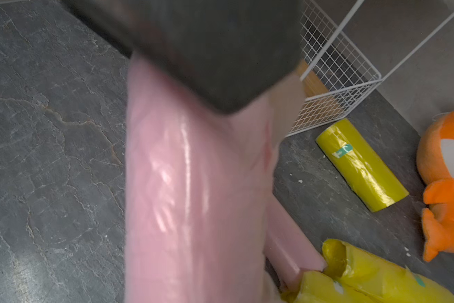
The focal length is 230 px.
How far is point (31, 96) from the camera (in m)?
0.323
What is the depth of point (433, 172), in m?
0.344
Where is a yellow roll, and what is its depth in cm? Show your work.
Location: (408, 292)
Opposite edges: (380, 301), (399, 266)
Apparent size = sqrt((399 - 380)**2 + (301 - 266)**2) = 40 px
True size ~ 4.4 cm
Distance from the camera = focal length * true size / apparent size = 230 * 4.4 / 40 = 25.3 cm
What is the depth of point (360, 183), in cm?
32.7
